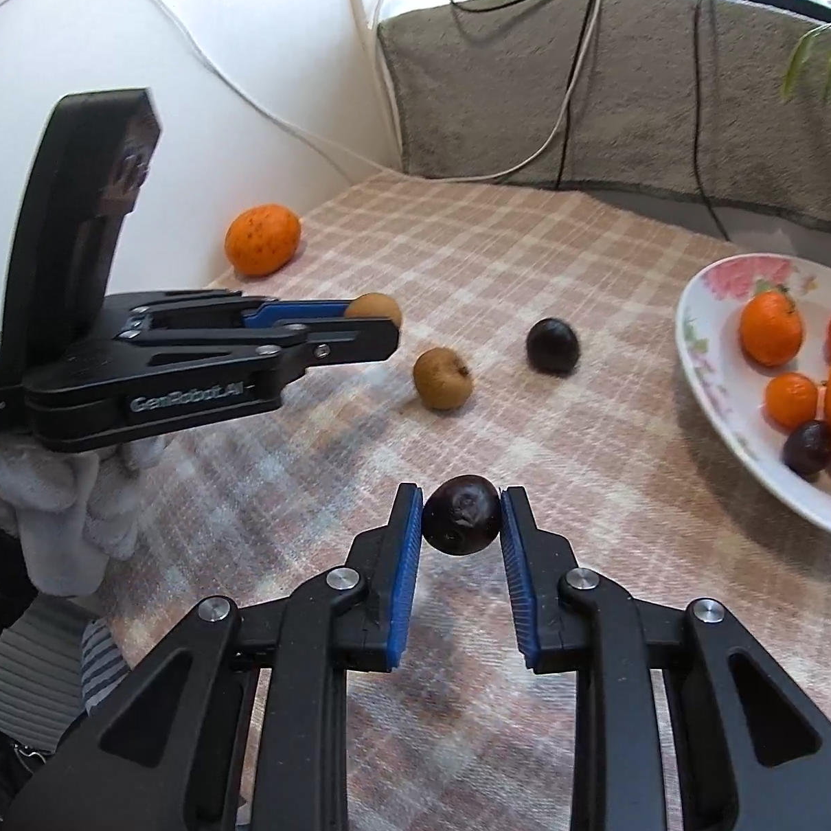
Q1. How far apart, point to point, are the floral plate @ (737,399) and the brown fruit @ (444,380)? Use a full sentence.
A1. The vector from the floral plate @ (737,399) to the brown fruit @ (444,380) has a length of 5.2 inches.

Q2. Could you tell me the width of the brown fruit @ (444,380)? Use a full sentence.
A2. Measured across, the brown fruit @ (444,380) comes to 1.0 inches.

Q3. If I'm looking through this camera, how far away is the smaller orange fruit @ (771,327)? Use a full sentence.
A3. The distance from the camera to the smaller orange fruit @ (771,327) is 6.2 inches.

